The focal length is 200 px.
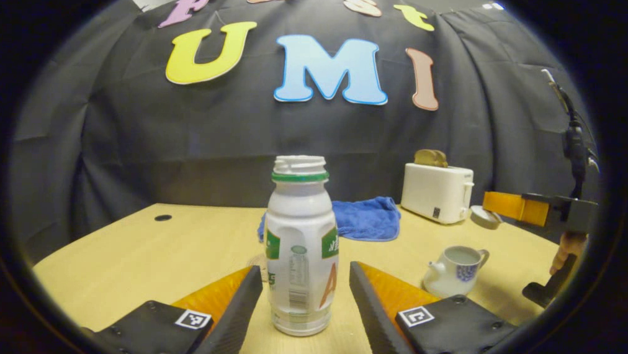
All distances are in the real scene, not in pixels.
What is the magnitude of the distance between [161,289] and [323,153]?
0.58 m

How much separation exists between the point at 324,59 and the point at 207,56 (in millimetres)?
438

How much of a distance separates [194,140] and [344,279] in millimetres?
631

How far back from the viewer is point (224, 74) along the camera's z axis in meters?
0.56

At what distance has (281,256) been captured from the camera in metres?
0.12

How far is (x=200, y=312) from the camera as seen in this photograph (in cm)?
6.8

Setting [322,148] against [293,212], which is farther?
[322,148]

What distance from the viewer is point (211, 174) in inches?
23.38

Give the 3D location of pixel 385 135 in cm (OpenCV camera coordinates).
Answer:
(24.4, -16.0, 63.5)

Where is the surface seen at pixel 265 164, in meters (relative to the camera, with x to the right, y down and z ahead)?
(-0.152, -0.044, 0.607)

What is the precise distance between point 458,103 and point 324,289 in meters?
0.96

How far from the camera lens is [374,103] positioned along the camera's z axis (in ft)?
2.01

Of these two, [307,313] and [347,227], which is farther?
[347,227]

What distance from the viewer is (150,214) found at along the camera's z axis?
1.567 ft

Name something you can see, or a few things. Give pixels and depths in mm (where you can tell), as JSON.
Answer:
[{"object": "open teapot", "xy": [454, 269], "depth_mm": 177}, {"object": "uncapped water bottle", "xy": [301, 253]}, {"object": "teapot lid", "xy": [486, 217]}]

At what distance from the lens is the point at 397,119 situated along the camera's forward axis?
0.63m

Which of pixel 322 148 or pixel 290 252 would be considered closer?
pixel 290 252

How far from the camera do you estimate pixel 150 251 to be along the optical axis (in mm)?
279
